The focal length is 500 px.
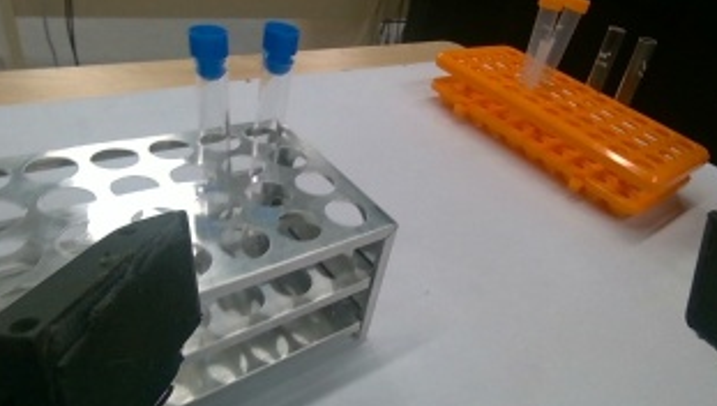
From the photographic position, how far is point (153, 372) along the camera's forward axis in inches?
2.97

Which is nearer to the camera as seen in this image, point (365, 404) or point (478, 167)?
point (365, 404)

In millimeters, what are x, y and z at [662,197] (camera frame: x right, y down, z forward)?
(255, -5, 403)

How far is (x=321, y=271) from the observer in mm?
227

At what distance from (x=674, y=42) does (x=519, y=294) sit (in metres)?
1.027

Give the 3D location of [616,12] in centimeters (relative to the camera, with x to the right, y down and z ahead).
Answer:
(60.6, -44.7, 114.7)

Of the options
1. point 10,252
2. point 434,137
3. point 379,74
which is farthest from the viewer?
point 379,74

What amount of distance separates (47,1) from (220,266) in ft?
4.995

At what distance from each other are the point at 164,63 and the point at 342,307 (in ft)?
1.262

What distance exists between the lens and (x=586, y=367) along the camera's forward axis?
26.6 centimetres

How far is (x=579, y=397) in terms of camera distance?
248 mm

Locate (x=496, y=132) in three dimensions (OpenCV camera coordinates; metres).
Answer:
(0.131, -0.067, 0.470)

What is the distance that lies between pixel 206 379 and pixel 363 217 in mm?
94

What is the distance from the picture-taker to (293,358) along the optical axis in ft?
0.782

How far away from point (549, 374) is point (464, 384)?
5.1 cm

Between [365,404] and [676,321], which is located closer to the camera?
[365,404]

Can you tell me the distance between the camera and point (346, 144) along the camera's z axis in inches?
16.33

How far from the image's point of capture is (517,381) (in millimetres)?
250

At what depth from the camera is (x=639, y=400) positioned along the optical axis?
25.3 centimetres

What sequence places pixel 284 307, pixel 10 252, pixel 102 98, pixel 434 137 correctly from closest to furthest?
pixel 10 252 < pixel 284 307 < pixel 102 98 < pixel 434 137

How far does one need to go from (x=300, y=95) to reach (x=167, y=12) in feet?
4.224

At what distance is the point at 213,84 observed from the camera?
8.84 inches

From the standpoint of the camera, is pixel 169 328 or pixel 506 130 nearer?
pixel 169 328
